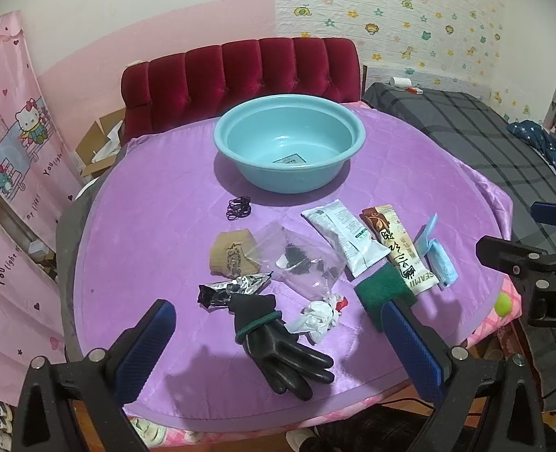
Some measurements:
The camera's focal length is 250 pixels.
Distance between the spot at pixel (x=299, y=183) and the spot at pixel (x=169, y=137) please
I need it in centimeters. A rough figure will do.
40 cm
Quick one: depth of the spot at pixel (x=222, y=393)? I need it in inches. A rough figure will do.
9 in
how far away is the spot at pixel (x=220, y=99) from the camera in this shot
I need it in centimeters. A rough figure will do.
107 cm
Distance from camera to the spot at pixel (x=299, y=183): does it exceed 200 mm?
yes
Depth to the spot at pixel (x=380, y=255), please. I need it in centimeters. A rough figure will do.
33 cm
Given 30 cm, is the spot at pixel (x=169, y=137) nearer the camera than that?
no
